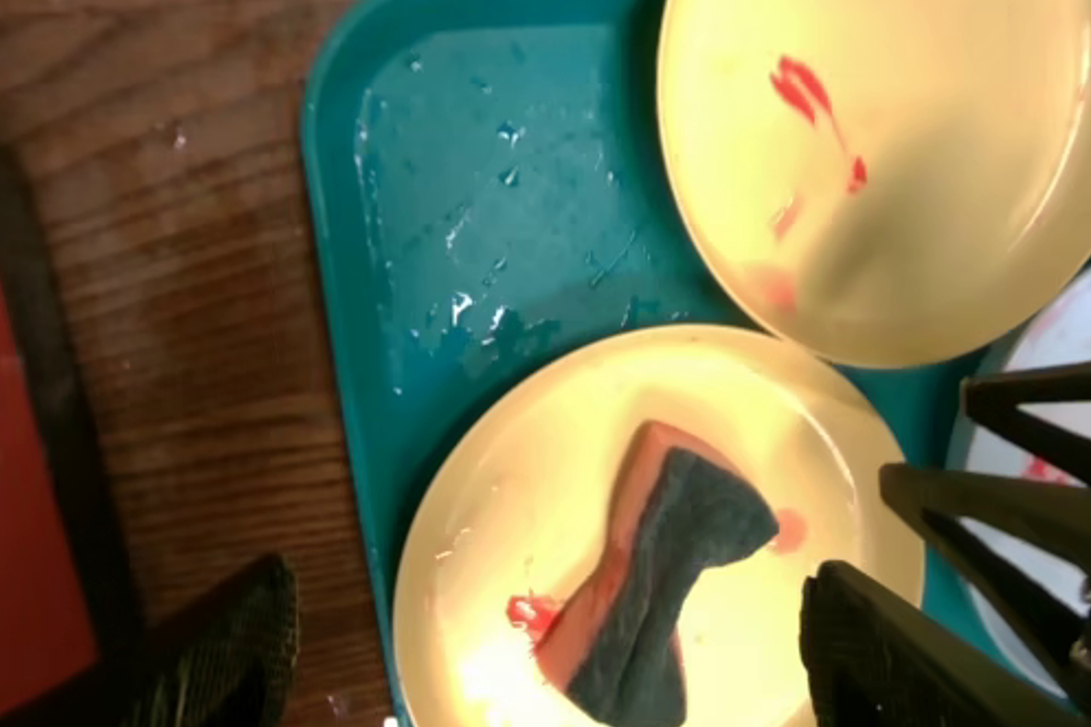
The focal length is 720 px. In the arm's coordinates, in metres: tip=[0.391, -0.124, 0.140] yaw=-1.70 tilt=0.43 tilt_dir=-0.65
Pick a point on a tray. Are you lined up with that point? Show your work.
Tray: pixel (503, 249)
Spot straight below the gripper: (454, 406)
Gap right in the image ≈ 0.016 m
Gap up in the image ≈ 0.051 m
Image right, in the arm's axes = (cos(yaw), sin(yaw)) = (cos(-1.70), sin(-1.70)) = (-0.129, -0.992)
Image up, in the arm's axes = (-sin(yaw), cos(yaw)) = (0.992, -0.129)
Move = gap right · image right + gap up · image up = 0.016 · (-0.129, -0.992) + 0.051 · (0.992, -0.129) = (0.049, -0.022) m
Target = tip + move = (0.391, -0.124) + (0.049, -0.022) = (0.440, -0.146) m
Distance to move = √(0.049² + (-0.022)²) = 0.054 m
Lined up (within 0.02 m)? 0.054 ≥ 0.02, so no
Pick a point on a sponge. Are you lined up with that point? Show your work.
Sponge: pixel (690, 515)
Spot straight below the gripper: (454, 406)
Gap right in the image ≈ 0.071 m
Gap up in the image ≈ -0.031 m
Image right, in the arm's axes = (cos(yaw), sin(yaw)) = (cos(-1.70), sin(-1.70)) = (-0.129, -0.992)
Image up, in the arm's axes = (-sin(yaw), cos(yaw)) = (0.992, -0.129)
Move = gap right · image right + gap up · image up = 0.071 · (-0.129, -0.992) + (-0.031) · (0.992, -0.129) = (-0.040, -0.066) m
Target = tip + move = (0.391, -0.124) + (-0.040, -0.066) = (0.351, -0.190) m
Distance to move = √((-0.040)² + (-0.066)²) = 0.077 m
Lined up (within 0.02 m)? 0.077 ≥ 0.02, so no
